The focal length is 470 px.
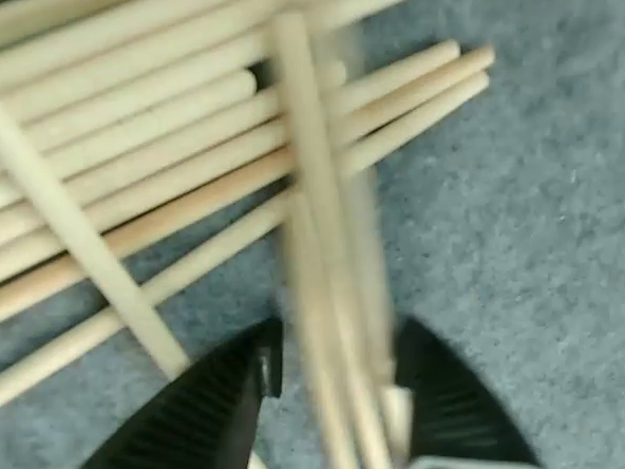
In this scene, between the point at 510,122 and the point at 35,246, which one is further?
the point at 510,122

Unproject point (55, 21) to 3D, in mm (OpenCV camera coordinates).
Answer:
(-43, -36, 81)

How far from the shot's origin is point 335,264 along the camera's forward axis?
0.377 feet

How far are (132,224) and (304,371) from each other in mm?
61

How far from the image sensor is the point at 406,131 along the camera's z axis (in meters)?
0.109

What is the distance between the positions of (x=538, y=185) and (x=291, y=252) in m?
0.071

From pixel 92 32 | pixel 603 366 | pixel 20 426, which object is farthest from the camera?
pixel 603 366

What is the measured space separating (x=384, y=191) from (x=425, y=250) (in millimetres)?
22

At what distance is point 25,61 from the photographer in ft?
0.264

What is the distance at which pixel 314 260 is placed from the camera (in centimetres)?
11.3

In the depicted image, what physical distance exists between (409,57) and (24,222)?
0.274ft

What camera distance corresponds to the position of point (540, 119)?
12.1cm

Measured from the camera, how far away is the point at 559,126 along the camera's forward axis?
0.406ft

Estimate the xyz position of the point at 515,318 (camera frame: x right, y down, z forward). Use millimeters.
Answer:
(63, 26, 147)

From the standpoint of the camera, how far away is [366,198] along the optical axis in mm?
115

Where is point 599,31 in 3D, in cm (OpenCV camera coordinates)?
(7.0, -5.0, 11.6)

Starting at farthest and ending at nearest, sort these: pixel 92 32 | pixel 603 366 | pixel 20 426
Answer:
1. pixel 603 366
2. pixel 20 426
3. pixel 92 32

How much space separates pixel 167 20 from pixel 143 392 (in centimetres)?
8.3

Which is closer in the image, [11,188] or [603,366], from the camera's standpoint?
[11,188]

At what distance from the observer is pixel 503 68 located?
0.368 ft

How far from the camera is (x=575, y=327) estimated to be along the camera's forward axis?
0.157m

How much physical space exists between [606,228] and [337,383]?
93mm
